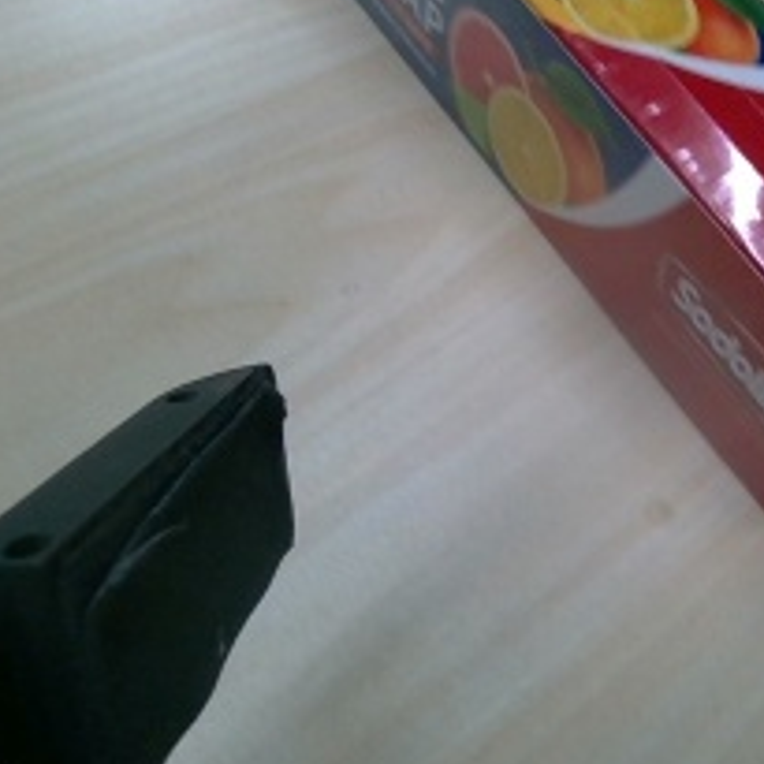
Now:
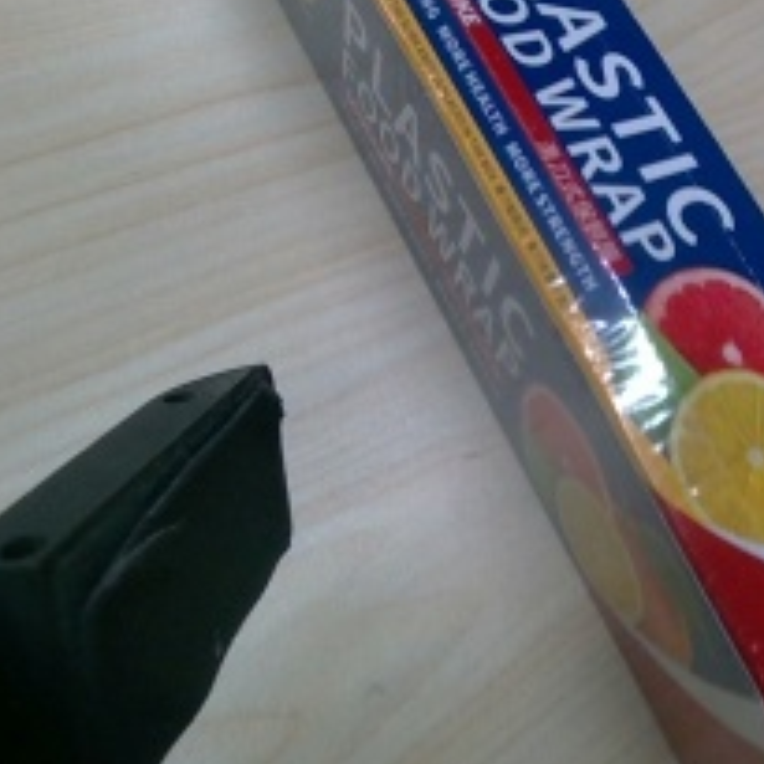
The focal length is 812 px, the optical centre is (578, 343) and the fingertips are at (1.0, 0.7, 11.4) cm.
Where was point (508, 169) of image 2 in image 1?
out of view
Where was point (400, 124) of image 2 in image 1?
out of view
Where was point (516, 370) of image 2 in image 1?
[440, 22]
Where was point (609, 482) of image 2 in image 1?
[520, 54]
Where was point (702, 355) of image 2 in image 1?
out of view
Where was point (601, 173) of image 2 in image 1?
out of view
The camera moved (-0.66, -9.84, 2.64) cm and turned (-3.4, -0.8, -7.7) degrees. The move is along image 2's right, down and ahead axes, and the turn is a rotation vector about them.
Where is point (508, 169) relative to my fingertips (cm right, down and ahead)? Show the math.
In image 1: out of view, so can't triangulate
Depth by eye ≈ 14.6 cm
Right of the camera = (x - centre x) × depth / focal length = (508 - 578) × 14.6 / 812 = -1.3 cm
Down from the camera = (y - centre y) × depth / focal length = (169 - 343) × 14.6 / 812 = -3.1 cm
From the fingertips = (right, down, depth) - fingertips = (-1.3, -3.1, 14.6) - (1.0, 0.7, 11.4) = (-2.3, -3.8, 3.2) cm
Between the fingers? no
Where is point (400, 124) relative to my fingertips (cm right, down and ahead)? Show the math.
In image 1: out of view, so can't triangulate
Depth by eye ≈ 16.9 cm
Right of the camera = (x - centre x) × depth / focal length = (400 - 578) × 16.9 / 812 = -3.7 cm
Down from the camera = (y - centre y) × depth / focal length = (124 - 343) × 16.9 / 812 = -4.6 cm
From the fingertips = (right, down, depth) - fingertips = (-3.7, -4.6, 16.9) - (1.0, 0.7, 11.4) = (-4.7, -5.3, 5.5) cm
Between the fingers? no
